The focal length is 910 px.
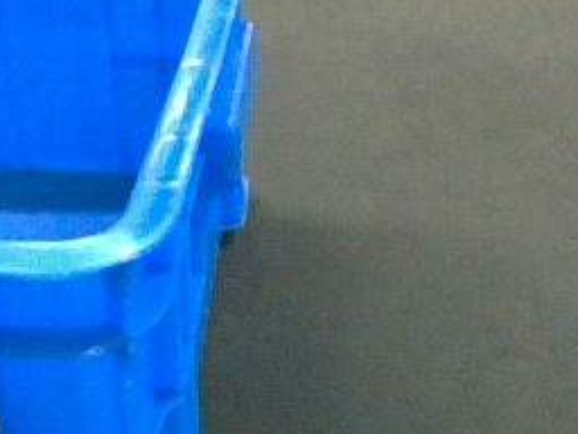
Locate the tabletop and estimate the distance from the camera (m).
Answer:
[488, 224], 0.544 m

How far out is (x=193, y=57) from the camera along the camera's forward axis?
32.8 cm

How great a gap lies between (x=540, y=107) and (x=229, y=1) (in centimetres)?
39.4

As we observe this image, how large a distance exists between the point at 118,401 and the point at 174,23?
301 millimetres

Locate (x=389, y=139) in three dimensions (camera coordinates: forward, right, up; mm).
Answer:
(643, 71, 55)

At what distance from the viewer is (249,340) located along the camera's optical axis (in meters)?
0.44

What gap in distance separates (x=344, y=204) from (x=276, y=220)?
48 mm

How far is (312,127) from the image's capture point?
0.66 m

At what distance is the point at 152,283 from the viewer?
0.805ft

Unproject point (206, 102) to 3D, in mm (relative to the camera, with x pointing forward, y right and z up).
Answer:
(304, -28, 38)

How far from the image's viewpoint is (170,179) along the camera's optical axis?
0.25m

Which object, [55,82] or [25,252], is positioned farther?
[55,82]

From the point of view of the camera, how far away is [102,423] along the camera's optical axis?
0.820 ft

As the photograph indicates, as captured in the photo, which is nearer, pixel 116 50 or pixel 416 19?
pixel 116 50

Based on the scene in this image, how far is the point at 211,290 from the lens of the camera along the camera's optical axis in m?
0.47

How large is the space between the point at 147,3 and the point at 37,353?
1.005 ft

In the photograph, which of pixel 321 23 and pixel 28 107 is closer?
pixel 28 107

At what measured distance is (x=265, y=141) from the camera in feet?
2.06
